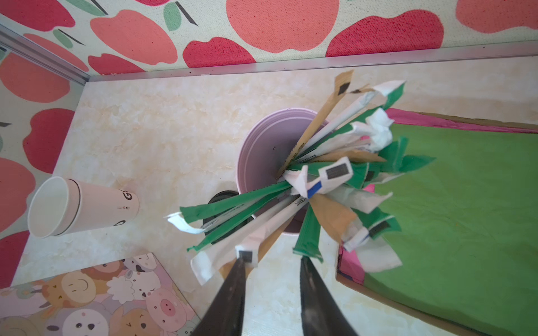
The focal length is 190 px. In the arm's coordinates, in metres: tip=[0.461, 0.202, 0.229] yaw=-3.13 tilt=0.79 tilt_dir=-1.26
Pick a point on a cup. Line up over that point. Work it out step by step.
Cup: pixel (71, 205)
Where the gripper would land: (310, 237)
Offset right in the image ≈ -0.346 m
Offset up in the image ≈ 0.040 m
Image right, in the arm's axes = (cos(yaw), sin(yaw)) = (cos(-3.13), sin(-3.13)) = (-1.000, -0.012)
Image up, in the arm's axes = (-sin(yaw), cos(yaw)) = (0.012, -1.000)
Move = offset right × image right + offset up × image up = -0.346 × (-1.000, -0.012) + 0.040 × (0.012, -1.000) = (0.346, -0.036) m
Target = tip + move = (0.461, 0.202) + (0.346, -0.036) = (0.807, 0.166) m
Distance to move = √(0.346² + (-0.036)²) = 0.348 m
Lined up to begin with (within 0.02 m)? 0.348 ≥ 0.02, so no
